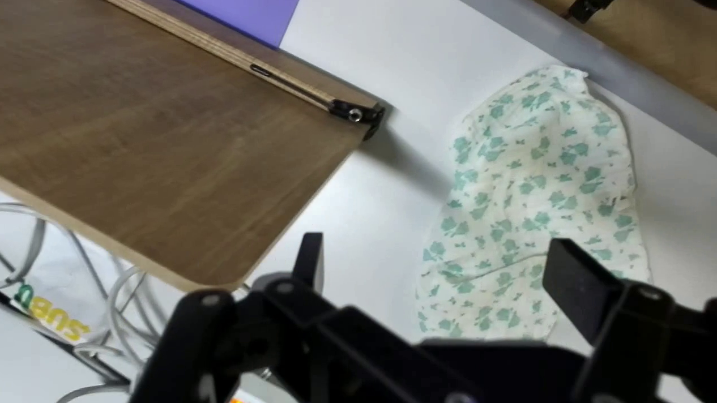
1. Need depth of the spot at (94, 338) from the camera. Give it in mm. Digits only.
503
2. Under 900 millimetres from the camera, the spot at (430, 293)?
Yes.
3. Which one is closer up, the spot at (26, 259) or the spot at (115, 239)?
spot at (115, 239)
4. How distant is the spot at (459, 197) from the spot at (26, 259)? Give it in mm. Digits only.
517
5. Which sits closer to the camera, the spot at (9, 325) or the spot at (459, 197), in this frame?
spot at (459, 197)
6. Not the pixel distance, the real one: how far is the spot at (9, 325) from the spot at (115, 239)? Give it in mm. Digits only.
504
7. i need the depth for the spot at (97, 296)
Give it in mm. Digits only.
493
